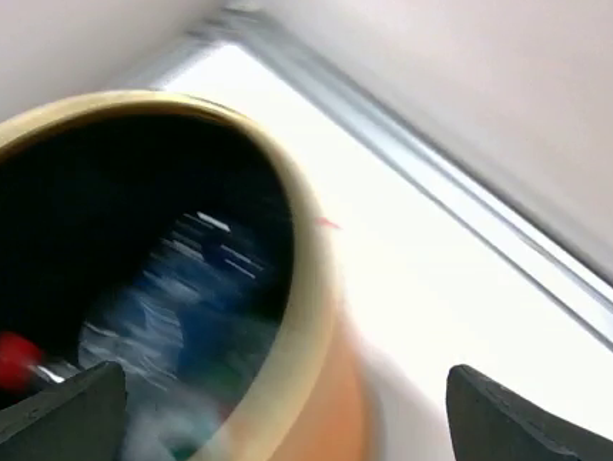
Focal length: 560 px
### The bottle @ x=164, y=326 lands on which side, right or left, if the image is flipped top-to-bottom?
left

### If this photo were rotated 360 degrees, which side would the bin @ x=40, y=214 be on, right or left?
left

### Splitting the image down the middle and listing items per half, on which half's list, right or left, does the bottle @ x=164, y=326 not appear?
right

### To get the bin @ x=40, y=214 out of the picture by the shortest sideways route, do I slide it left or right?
left

